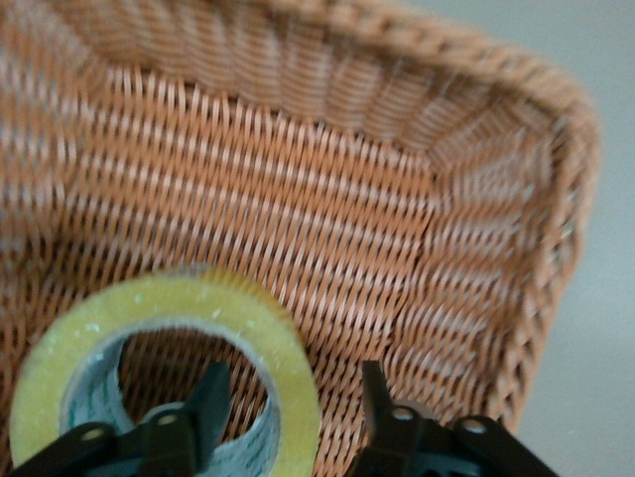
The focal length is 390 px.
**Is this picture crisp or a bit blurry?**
It is a bit blurry, with soft edges and little fine detail.

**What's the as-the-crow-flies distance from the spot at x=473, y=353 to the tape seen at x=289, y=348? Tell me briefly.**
That's roughly 77 mm.

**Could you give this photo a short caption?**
Gripper over a tape roll in a wicker basket

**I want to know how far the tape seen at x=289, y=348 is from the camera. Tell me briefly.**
The camera is 143 mm from the tape seen at x=289, y=348.

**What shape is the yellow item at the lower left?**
It is ring-shaped, with a round hole in the middle.

